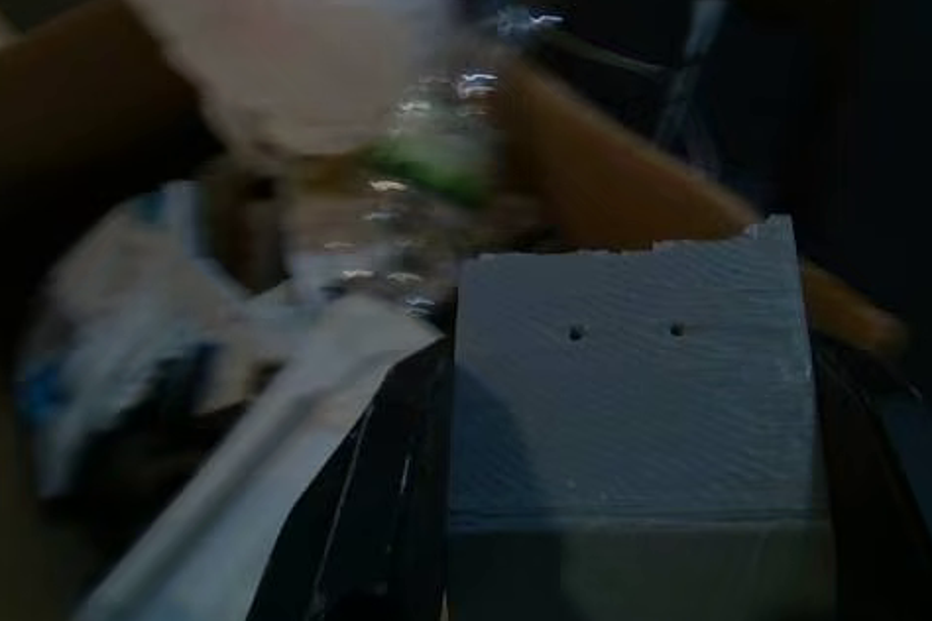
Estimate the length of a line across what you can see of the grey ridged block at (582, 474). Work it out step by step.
Physical span ≈ 4.1 cm
Edges: (453, 476), (821, 471)
Span in pixels = √((821 − 453)² + (476 − 471)²) = 368 px
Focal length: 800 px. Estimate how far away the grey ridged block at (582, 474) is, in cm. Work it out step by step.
Distance = focal length × physical span / span in pixels = 800 × 4.1 / 368 = 8.9 cm
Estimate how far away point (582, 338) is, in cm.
10.1
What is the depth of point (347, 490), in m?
0.08
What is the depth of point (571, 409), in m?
0.10
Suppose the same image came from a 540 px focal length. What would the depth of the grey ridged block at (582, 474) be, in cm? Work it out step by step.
Distance = focal length × physical span / span in pixels = 540 × 4.1 / 368 = 6.0 cm
